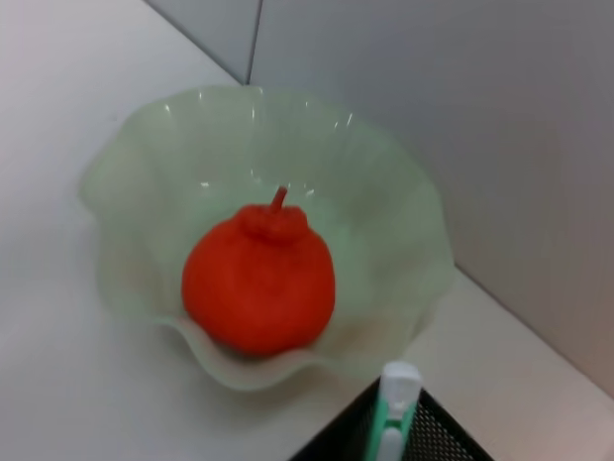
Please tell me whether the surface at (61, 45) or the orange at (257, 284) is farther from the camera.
the surface at (61, 45)
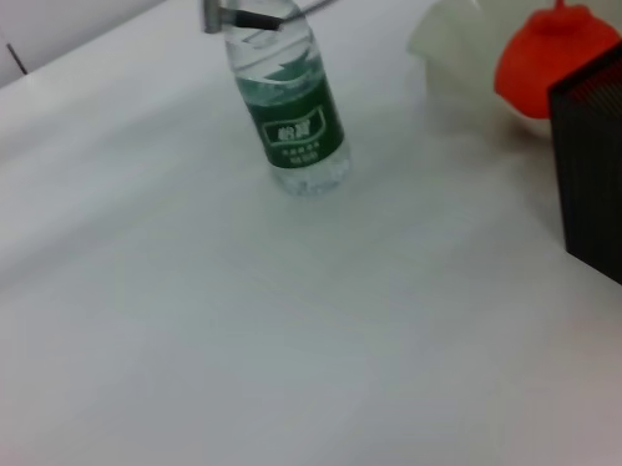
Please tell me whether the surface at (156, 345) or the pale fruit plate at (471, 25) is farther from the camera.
the pale fruit plate at (471, 25)
